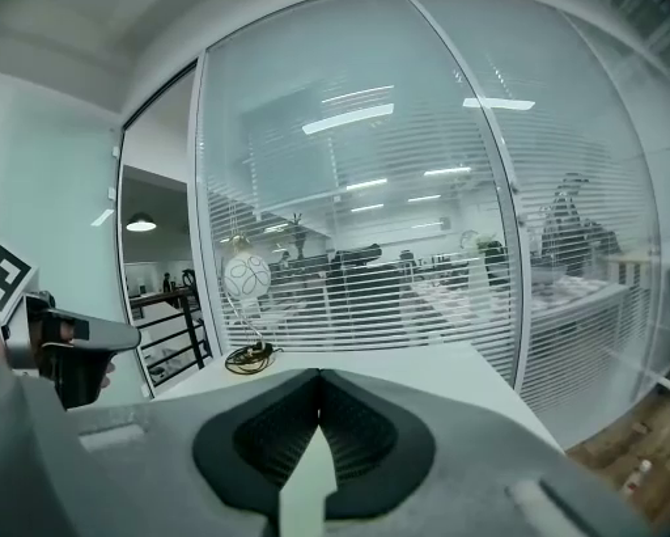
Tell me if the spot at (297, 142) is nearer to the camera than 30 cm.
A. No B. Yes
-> A.
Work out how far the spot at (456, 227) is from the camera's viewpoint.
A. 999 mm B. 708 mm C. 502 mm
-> C.
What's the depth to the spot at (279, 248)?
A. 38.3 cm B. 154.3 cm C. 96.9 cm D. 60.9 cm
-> D.
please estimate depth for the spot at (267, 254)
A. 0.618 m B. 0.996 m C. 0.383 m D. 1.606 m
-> A.
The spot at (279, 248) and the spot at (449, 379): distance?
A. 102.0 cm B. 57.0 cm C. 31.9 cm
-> B.
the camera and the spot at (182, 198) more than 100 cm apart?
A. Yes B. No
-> A.
